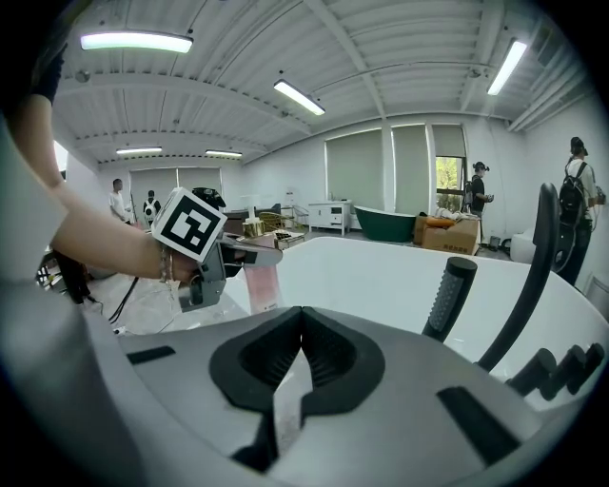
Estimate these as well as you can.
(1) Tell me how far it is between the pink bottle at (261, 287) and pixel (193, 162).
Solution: 6.21 m
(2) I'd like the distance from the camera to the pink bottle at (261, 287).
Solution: 0.24 m
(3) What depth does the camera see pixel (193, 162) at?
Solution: 4.07 m
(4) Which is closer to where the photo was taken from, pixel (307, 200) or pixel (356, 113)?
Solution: Pixel (356, 113)
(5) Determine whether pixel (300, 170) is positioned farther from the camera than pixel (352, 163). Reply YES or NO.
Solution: YES
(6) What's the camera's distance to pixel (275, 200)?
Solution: 4.90 m
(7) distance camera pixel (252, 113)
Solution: 2.42 m
